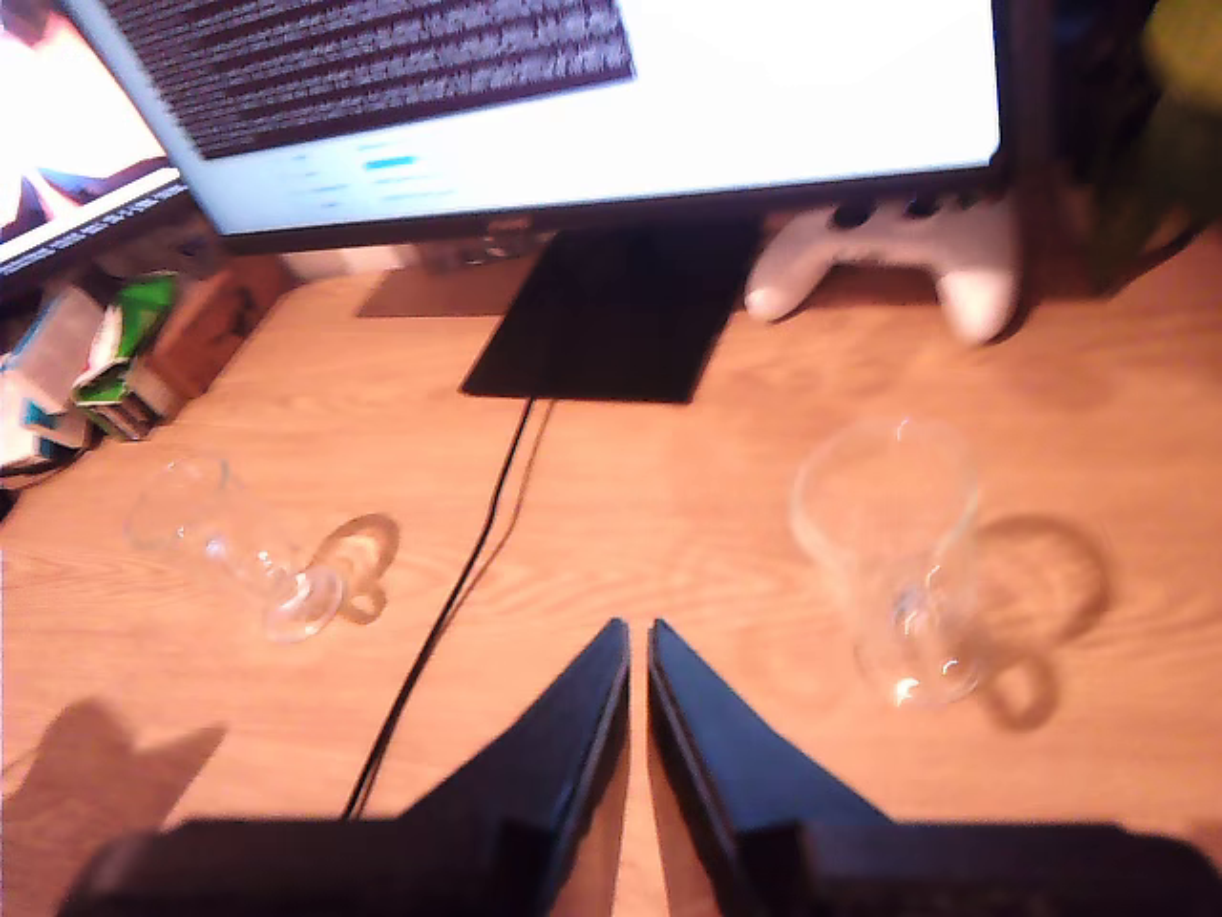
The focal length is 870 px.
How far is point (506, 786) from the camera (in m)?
0.08
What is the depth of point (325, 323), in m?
0.77
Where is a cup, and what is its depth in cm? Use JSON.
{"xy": [884, 497], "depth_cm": 43.9}
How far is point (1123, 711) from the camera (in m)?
0.34
